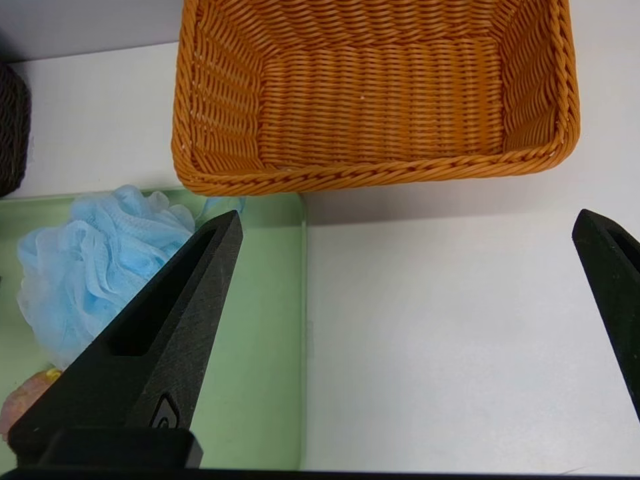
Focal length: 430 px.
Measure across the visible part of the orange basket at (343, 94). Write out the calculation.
Actual size ≈ 29.6 cm
Edges: (175, 97), (577, 97)
Size in pixels = 577 - 175 = 402 px
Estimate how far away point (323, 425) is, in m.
0.36
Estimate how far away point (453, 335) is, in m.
0.36
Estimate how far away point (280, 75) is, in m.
0.42
